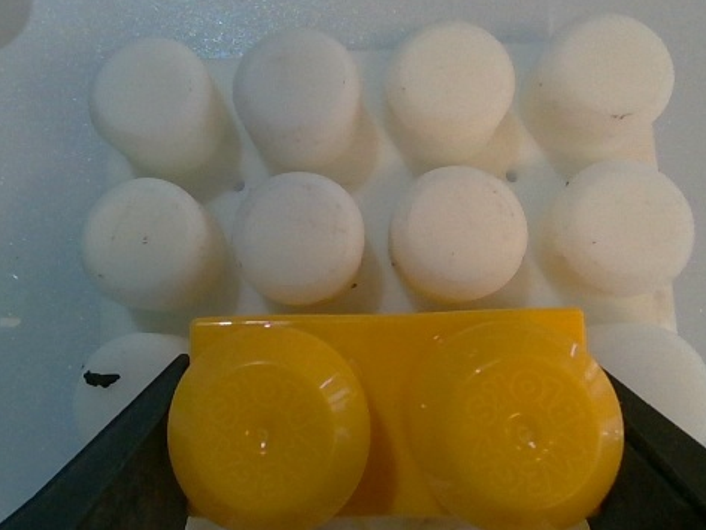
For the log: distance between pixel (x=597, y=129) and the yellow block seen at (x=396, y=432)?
71mm

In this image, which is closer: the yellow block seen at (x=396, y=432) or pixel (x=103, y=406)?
the yellow block seen at (x=396, y=432)

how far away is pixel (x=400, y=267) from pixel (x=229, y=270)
37mm

